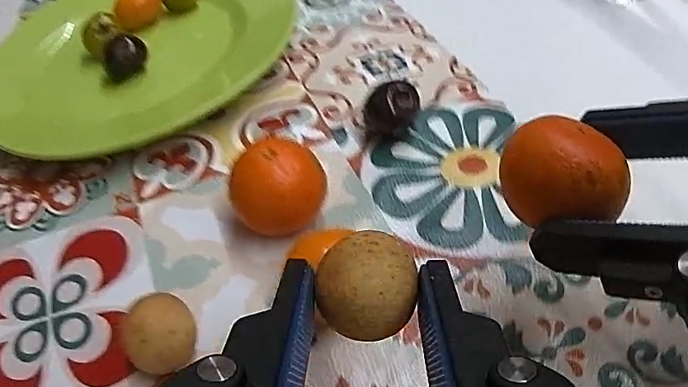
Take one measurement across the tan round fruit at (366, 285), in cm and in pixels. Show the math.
True span: about 2.7 cm
Edge pixels: (366, 231), (366, 341)
Span in the image = 341 - 231 = 110 px
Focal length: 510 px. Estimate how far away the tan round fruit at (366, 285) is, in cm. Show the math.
Distance from the camera = focal length * true span / span in the image = 510 * 2.7 / 110 = 12.5 cm
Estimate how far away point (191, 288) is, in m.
0.186
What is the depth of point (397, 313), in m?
0.115
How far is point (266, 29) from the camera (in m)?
0.291
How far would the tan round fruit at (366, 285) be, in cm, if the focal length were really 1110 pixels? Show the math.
Distance from the camera = focal length * true span / span in the image = 1110 * 2.7 / 110 = 27.2 cm
